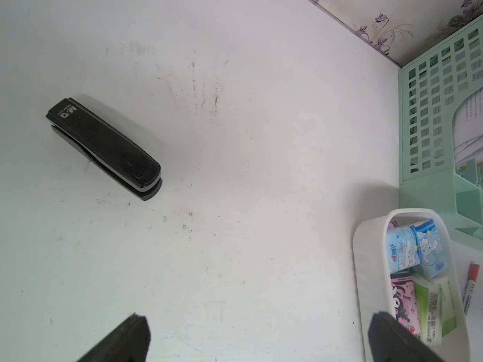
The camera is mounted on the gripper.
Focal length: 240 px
**I need the distance from the fingertips to the black stapler @ (103, 150). In centimeters, please. Return JSON.**
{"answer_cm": 20}

